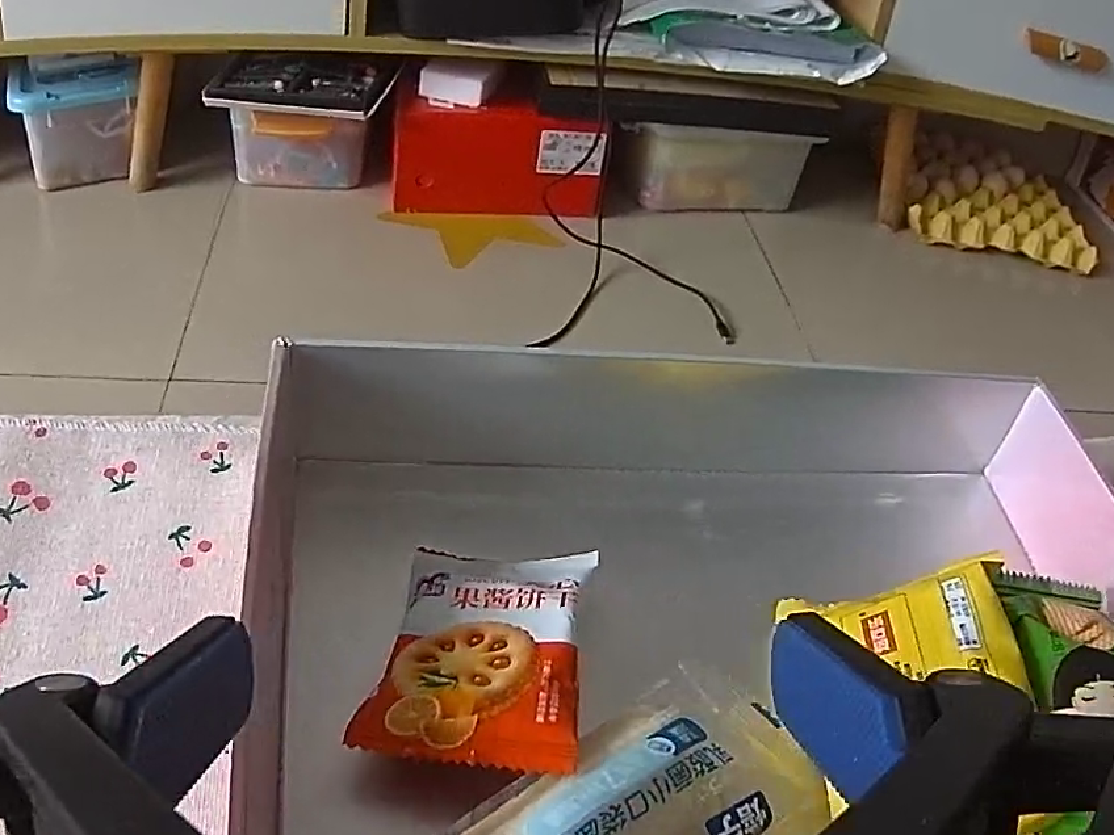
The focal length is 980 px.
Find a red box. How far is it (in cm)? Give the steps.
Location: (501, 154)
Edges: (394, 145), (605, 152)
Size in pixels = sqrt((605 - 394)^2 + (152 - 145)^2) = 211 px
True size: about 22.3 cm
Distance from the camera = focal length * true size / size in pixels = 980 * 22.3 / 211 = 103.6 cm
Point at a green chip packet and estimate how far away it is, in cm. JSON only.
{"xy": [1085, 653], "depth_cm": 21.6}
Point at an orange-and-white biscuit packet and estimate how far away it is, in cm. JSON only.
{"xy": [474, 666], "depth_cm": 22.1}
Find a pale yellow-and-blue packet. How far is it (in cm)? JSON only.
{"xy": [652, 810], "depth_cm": 19.5}
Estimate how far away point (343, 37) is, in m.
0.911
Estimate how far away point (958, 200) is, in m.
1.156
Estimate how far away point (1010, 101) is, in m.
0.992
